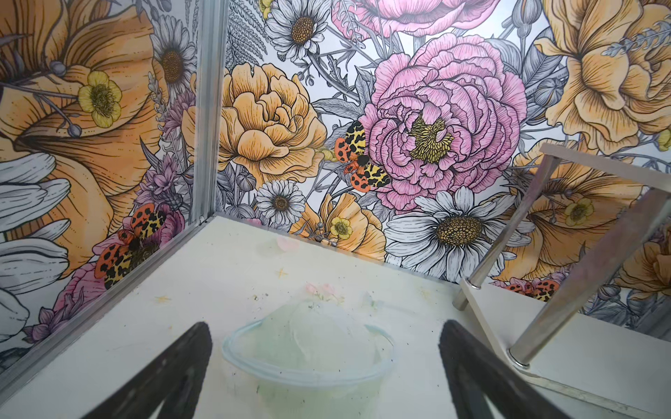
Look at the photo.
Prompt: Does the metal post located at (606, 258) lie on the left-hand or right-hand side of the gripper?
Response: Right.

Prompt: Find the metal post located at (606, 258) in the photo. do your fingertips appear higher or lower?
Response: Lower.

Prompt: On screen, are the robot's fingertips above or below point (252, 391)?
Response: Above.

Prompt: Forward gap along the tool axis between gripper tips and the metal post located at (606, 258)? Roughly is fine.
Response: About 16 cm.

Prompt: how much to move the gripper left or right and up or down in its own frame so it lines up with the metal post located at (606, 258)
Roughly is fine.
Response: 33 cm to the right, 9 cm down.

